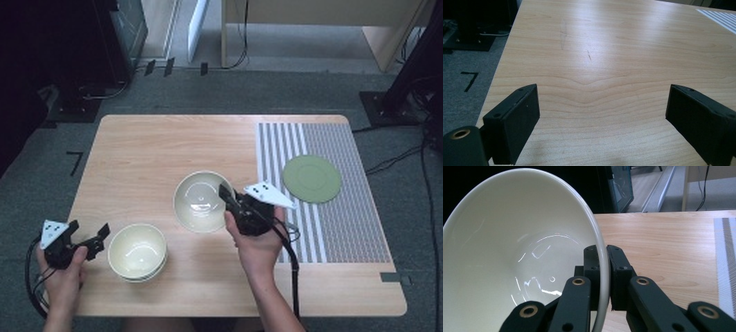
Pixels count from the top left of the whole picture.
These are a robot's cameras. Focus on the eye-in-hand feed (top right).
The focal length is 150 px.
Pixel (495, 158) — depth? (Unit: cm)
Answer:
6.5
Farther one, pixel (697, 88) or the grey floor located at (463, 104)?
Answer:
grey floor located at (463, 104)
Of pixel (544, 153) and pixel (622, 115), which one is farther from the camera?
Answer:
pixel (622, 115)
